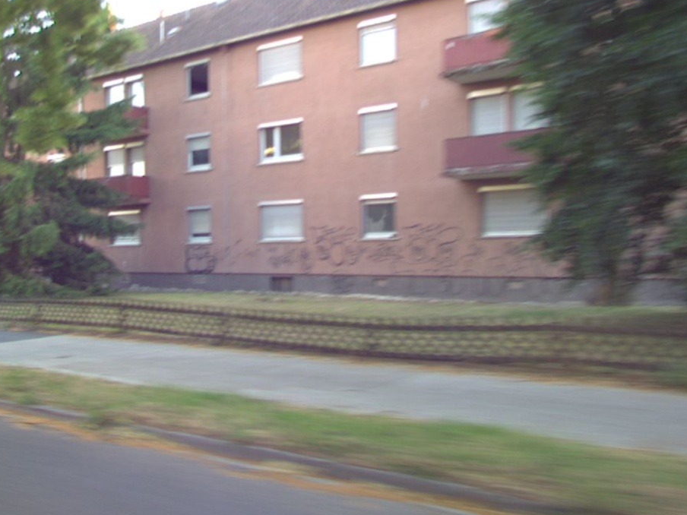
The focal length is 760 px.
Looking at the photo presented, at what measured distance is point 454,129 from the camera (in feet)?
76.9

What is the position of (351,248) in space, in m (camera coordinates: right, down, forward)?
(0.20, -0.29, 25.25)

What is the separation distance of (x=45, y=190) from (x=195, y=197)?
20.5ft

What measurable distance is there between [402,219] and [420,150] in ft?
6.94

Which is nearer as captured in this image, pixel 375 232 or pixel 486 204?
pixel 486 204

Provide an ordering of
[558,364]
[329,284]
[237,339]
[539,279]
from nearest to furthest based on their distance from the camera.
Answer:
[558,364]
[237,339]
[539,279]
[329,284]

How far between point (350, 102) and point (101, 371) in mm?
17216

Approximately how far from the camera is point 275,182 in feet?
88.0

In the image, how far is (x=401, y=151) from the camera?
2430 cm

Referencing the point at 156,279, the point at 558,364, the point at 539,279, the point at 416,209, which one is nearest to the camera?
the point at 558,364

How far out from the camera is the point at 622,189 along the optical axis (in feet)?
41.6

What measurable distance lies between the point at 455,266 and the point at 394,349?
1302 centimetres

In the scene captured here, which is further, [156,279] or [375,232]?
[156,279]

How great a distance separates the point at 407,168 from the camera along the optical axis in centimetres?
2424

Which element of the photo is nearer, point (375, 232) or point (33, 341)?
point (33, 341)

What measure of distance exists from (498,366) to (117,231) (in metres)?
17.4

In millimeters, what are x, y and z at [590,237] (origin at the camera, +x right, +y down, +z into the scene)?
(3752, -302, 12592)

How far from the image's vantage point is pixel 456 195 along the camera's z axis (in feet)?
76.9

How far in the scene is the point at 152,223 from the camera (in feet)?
98.8

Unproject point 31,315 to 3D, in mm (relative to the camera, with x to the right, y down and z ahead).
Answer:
(-7363, 1360, 17094)

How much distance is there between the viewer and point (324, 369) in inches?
376

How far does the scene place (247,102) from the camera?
2747 cm

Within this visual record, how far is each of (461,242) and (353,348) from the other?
1344 cm
